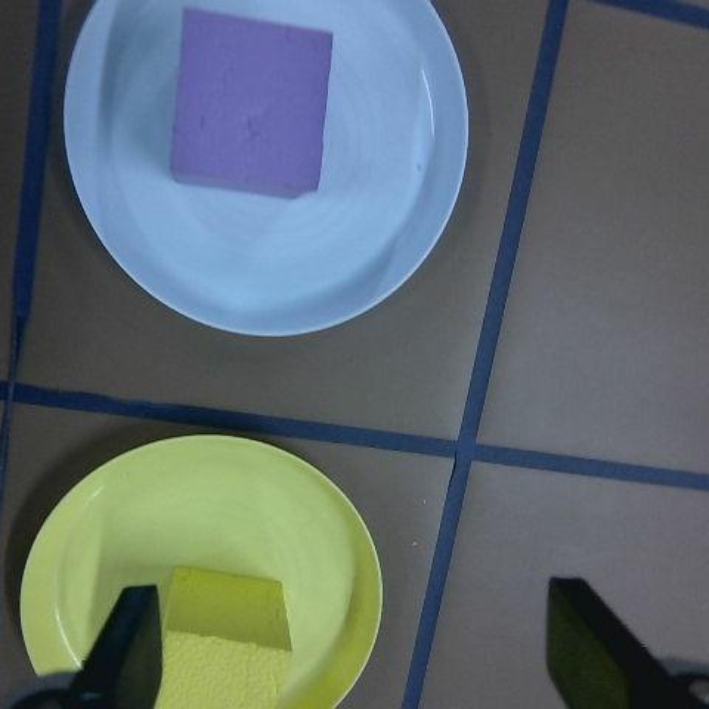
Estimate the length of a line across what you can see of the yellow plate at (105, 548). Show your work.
Real size ≈ 18.7 cm
Edges: (36, 541), (381, 590)
Apparent size = √((381 - 36)² + (590 - 541)²) = 348 px
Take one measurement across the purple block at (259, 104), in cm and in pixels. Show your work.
Real size ≈ 6.4 cm
Edges: (177, 97), (325, 111)
Apparent size = √((325 - 177)² + (111 - 97)²) = 149 px
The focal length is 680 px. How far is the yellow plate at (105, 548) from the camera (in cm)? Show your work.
Distance = focal length · real size / apparent size = 680 · 18.7 / 348 = 36.5 cm
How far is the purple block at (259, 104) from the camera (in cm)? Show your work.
Distance = focal length · real size / apparent size = 680 · 6.4 / 149 = 29.2 cm
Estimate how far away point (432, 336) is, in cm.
37.6
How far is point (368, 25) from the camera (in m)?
0.335
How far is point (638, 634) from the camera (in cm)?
42.7
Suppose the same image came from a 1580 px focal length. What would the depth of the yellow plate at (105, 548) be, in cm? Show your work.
Distance = focal length · real size / apparent size = 1580 · 18.7 / 348 = 84.9 cm
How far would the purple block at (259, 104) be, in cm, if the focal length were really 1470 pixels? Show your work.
Distance = focal length · real size / apparent size = 1470 · 6.4 / 149 = 63.1 cm
